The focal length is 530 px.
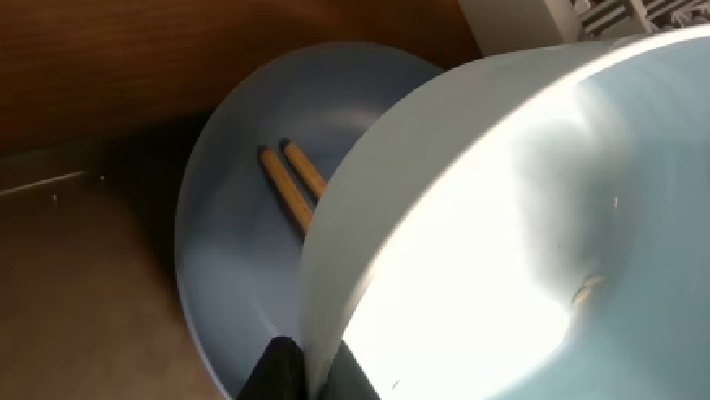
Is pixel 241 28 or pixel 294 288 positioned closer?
pixel 294 288

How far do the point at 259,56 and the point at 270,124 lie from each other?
0.050 metres

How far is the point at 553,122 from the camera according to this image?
129 millimetres

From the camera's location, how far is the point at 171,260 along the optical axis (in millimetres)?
240

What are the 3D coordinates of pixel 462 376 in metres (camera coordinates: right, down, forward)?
(0.029, 0.048, 0.150)

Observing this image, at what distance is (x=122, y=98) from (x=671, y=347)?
0.237m

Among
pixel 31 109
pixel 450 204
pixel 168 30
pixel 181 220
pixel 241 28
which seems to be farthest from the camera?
pixel 241 28

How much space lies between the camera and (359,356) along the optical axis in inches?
5.28

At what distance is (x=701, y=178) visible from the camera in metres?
0.132

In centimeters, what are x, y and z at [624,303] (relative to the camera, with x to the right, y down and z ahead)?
(7.3, 2.8, 15.2)

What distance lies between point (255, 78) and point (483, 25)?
20.2 cm

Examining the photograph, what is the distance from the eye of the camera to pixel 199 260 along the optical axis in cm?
22.5

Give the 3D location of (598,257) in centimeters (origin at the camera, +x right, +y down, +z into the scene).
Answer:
(6.6, 1.6, 15.1)

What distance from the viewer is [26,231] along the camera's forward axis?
8.40 inches

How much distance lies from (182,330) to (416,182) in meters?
0.189

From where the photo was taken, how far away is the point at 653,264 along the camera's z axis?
147 millimetres

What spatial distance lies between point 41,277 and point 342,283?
0.607 ft

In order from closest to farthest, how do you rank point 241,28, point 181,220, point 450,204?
point 450,204 → point 181,220 → point 241,28

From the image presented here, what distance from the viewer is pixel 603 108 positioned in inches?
4.97

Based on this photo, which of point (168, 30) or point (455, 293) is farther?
point (168, 30)

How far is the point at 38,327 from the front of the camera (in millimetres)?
208

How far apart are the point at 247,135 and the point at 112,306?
0.100m

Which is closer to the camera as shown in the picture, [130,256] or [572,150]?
[572,150]
